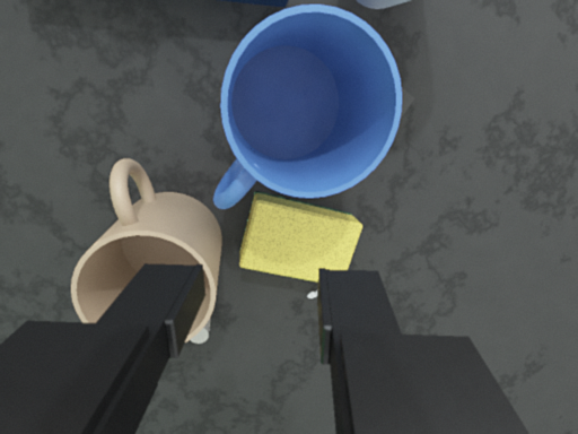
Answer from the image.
Prompt: Estimate the camera's range to the sponge located at <297, 237>. (in millimeters)
Response: 288 mm

Prompt: At what distance from the camera does the surface at <517, 251> appear, in millimeters?
Response: 359 mm

Prompt: The surface at <570, 225> and the mug located at <307, 104>: which one is nearer to the camera?
Response: The mug located at <307, 104>

Prompt: Let me know the depth of the surface at <85, 295>. (in millimeters)
Response: 227 mm

